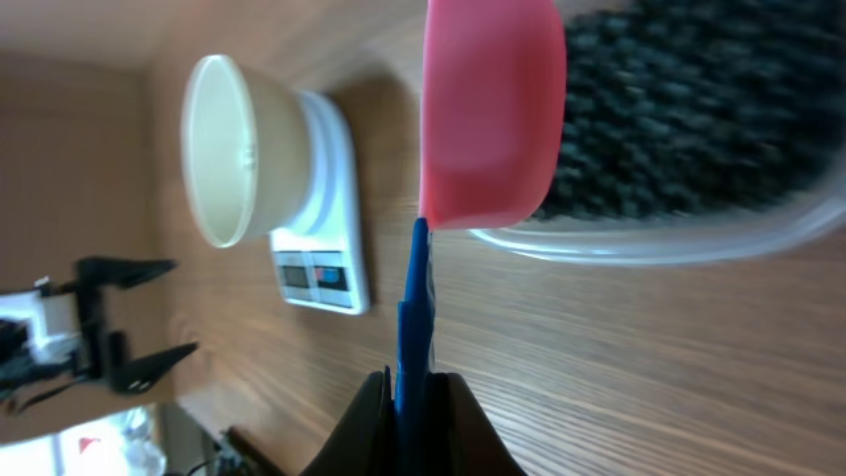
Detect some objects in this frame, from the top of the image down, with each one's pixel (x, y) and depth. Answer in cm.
1. black granular material: [674, 107], 17.0 cm
2. white cup: [246, 151], 45.9 cm
3. white kitchen scale: [317, 258], 42.6 cm

